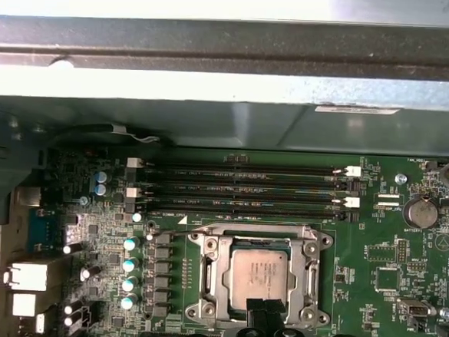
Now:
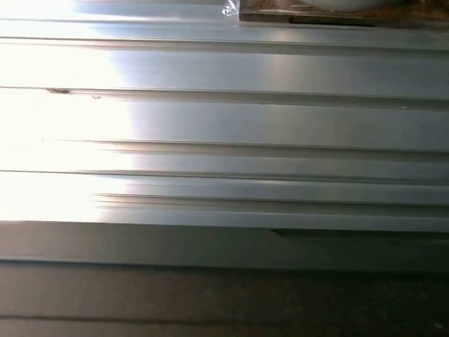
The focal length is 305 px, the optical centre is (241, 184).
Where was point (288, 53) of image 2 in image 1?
out of view
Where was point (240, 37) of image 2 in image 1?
out of view
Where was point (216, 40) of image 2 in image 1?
out of view
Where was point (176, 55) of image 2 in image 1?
out of view
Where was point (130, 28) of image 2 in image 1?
out of view
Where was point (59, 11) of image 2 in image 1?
out of view
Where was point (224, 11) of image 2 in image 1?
out of view
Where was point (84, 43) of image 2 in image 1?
out of view
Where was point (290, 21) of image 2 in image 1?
out of view
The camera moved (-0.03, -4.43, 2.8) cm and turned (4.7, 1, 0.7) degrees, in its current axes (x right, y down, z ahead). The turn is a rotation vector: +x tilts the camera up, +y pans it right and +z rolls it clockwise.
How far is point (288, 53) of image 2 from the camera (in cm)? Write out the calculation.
In image 1: out of view, so can't triangulate
Depth: about 22.9 cm
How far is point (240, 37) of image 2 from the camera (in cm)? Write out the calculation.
In image 1: out of view, so can't triangulate
Depth: about 23.0 cm
